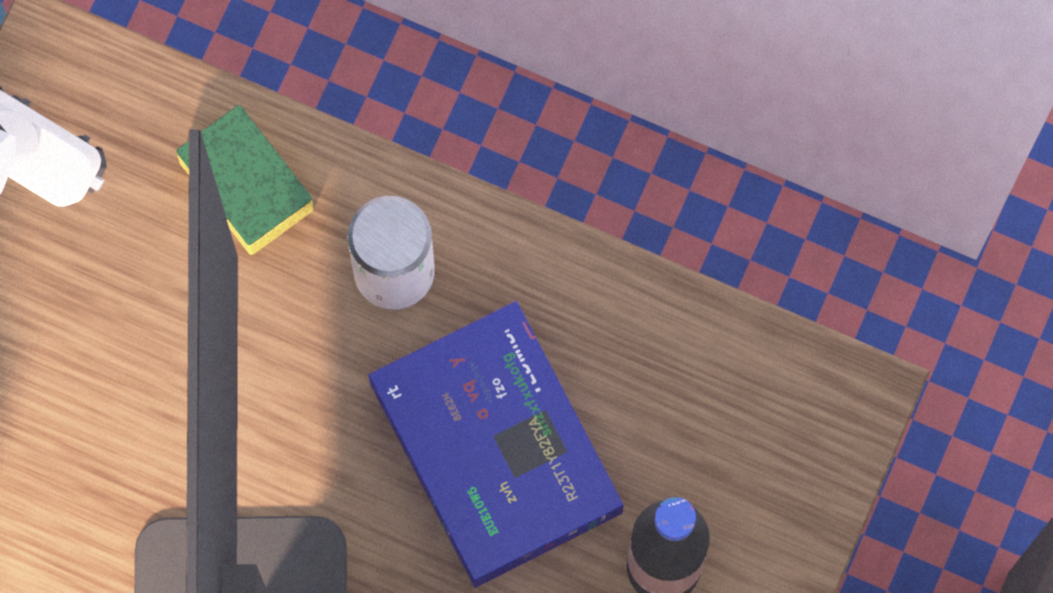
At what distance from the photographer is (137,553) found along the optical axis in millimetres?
3056

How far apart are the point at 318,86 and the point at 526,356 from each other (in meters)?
0.88

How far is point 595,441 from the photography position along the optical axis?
3.09 meters

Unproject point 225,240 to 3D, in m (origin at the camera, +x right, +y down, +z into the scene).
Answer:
(-0.227, -0.042, 2.883)

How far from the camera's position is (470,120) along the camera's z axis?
152.37 inches

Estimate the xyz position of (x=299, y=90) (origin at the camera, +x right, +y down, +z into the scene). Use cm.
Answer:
(-23.1, -20.9, 387.7)

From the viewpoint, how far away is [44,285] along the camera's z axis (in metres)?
3.12

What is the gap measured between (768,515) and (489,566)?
234 mm

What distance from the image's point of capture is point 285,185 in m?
3.10

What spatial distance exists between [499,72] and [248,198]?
2.706 ft

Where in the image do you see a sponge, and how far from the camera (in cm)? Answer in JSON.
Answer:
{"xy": [251, 180], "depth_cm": 309.8}

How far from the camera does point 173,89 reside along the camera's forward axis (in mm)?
3154

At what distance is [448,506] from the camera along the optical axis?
3.04 m

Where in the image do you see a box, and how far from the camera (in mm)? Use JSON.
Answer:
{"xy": [495, 444], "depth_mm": 3047}

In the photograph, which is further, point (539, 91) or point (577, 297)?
point (539, 91)

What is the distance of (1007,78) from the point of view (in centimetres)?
327.6

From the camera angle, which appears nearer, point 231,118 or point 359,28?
point 231,118

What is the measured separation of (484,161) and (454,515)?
0.88 m

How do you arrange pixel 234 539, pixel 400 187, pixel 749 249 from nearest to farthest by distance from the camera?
1. pixel 234 539
2. pixel 400 187
3. pixel 749 249
